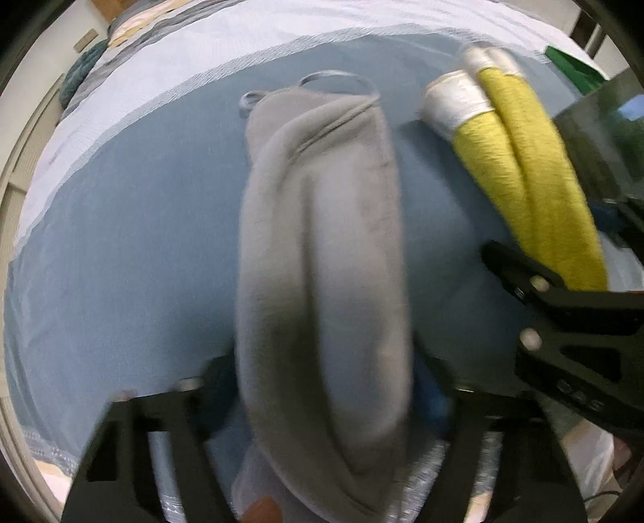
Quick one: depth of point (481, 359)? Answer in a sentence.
Point (481, 359) has a depth from the camera of 93 mm.
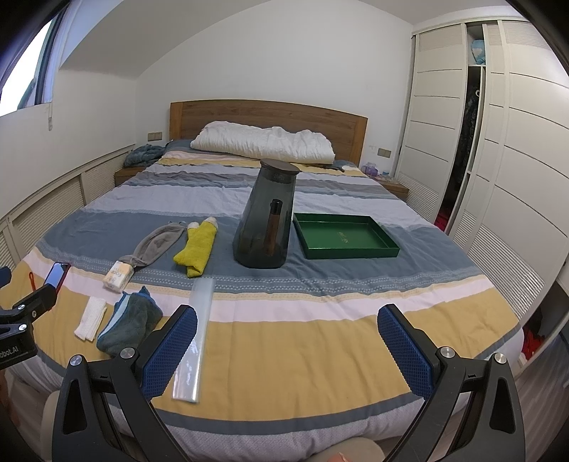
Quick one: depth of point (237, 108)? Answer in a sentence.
Point (237, 108) has a depth from the camera of 1567 mm.
